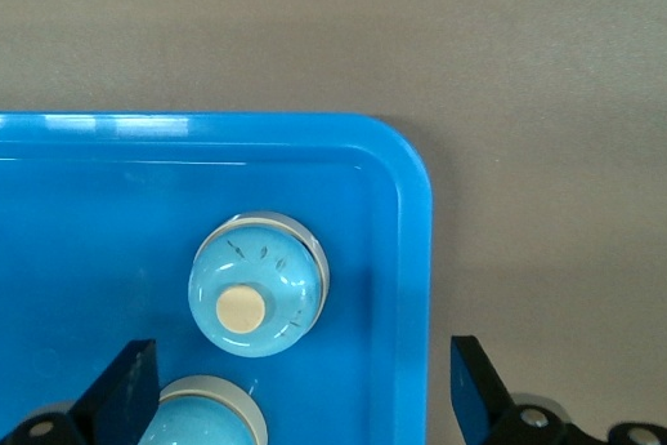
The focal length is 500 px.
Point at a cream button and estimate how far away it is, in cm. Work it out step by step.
Position in the image: (240, 305)
Edges: (216, 309), (264, 309)
Size in pixels = 264 - 216 = 48 px
Actual size ≈ 1.9 cm
Distance = focal length * actual size / size in pixels = 500 * 1.9 / 48 = 19.8 cm
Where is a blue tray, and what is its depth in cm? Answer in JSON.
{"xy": [66, 221], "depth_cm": 25.0}
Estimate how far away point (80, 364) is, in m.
0.26
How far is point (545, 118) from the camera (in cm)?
22.3
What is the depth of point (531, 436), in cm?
9.8
